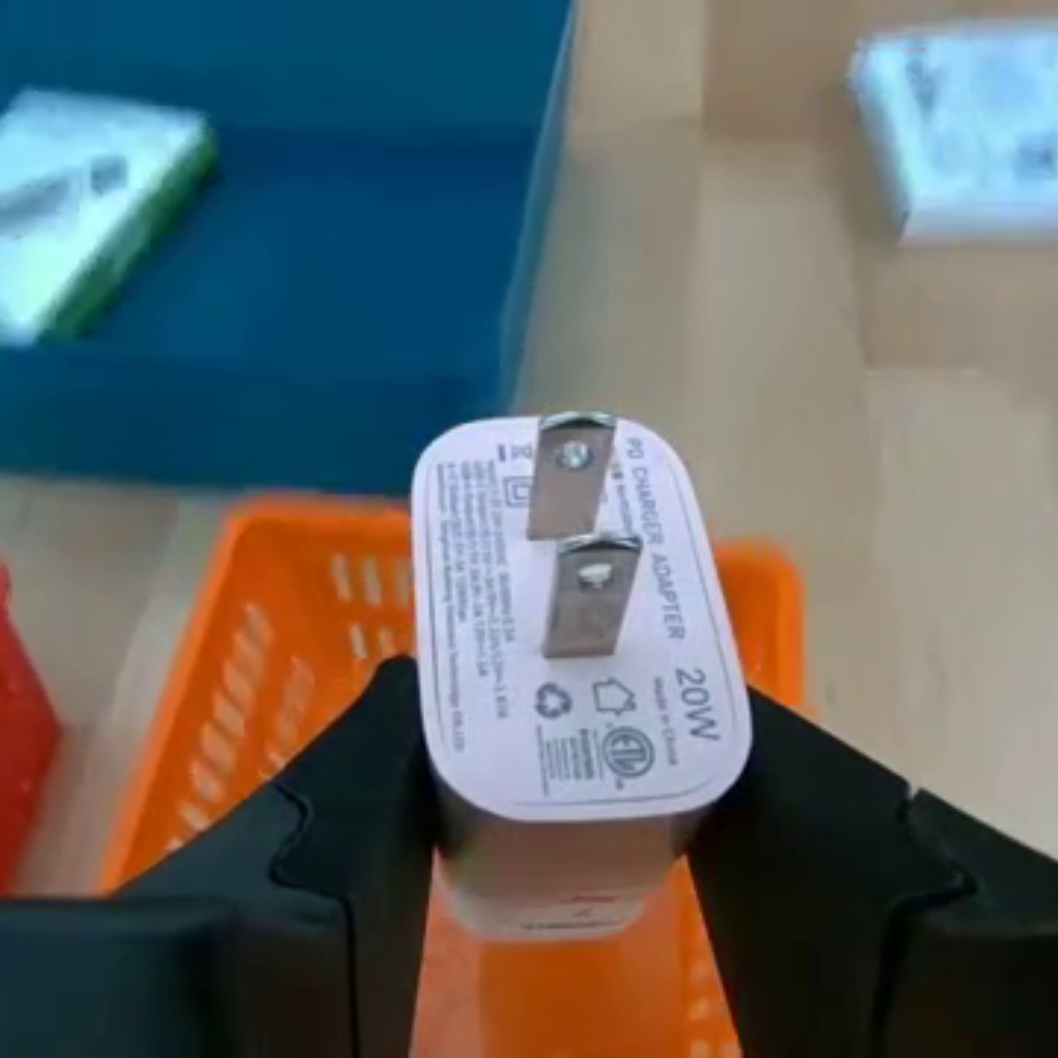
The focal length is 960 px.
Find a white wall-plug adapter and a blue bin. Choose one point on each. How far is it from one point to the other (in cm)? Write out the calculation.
White wall-plug adapter: pixel (586, 709), depth: about 7.9 cm
Blue bin: pixel (304, 336), depth: about 30.0 cm
Offset in the image plane: about 9.5 cm
Depth offset = 30.0 - 7.9 = 22.1 cm
Total distance = sqrt(offset in the image plane^2 + depth offset^2) = sqrt(9.5^2 + 22.1^2) = 24.1 cm
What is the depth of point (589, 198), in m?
0.32
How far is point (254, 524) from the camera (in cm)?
19.3
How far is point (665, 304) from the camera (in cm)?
29.0
